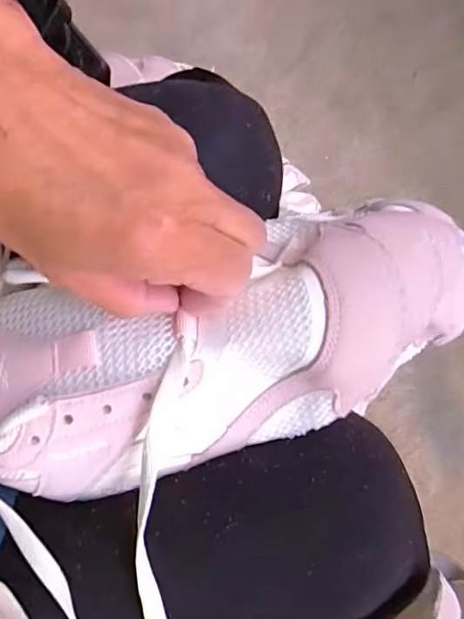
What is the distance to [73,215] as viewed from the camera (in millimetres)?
148

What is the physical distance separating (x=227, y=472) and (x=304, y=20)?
80.7 centimetres

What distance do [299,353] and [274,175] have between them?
12.0cm

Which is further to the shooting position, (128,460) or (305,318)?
(128,460)

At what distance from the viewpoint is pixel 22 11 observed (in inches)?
6.08

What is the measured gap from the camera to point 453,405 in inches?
28.76

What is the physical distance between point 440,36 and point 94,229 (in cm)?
92.0

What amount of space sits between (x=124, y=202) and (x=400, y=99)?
0.800 metres

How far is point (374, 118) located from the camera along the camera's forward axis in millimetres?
809

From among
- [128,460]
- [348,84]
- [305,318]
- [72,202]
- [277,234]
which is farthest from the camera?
[348,84]

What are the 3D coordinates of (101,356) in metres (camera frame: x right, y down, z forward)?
(-0.056, 0.020, 0.210)

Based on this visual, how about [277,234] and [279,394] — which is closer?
[279,394]

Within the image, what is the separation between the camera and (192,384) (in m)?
0.209

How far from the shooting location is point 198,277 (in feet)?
0.557

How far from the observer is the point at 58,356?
21.2cm

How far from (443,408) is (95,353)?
2.098ft

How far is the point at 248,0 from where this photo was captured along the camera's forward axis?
79.7 centimetres

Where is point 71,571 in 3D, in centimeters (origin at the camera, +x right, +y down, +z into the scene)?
(-7.1, 11.6, 21.7)

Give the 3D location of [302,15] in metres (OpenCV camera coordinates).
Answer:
(0.114, -0.479, 0.812)

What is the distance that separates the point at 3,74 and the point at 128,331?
0.107m

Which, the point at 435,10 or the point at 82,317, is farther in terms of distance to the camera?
the point at 435,10

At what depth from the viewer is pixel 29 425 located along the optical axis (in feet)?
0.653

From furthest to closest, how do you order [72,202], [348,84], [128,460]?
[348,84] → [128,460] → [72,202]
